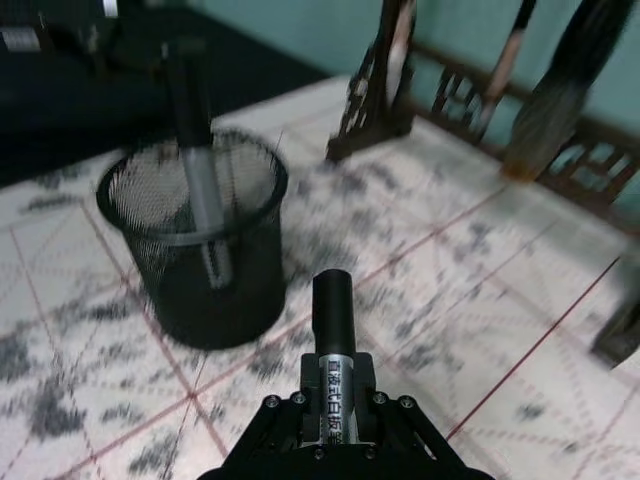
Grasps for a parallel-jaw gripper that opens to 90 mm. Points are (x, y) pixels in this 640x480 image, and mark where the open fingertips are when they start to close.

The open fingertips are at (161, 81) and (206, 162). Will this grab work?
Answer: Yes

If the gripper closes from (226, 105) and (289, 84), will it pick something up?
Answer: No

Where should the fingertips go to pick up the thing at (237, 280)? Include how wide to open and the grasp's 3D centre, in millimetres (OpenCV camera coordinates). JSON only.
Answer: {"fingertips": [[138, 139], [254, 105]], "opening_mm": 53, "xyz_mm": [-52, -52, 173]}

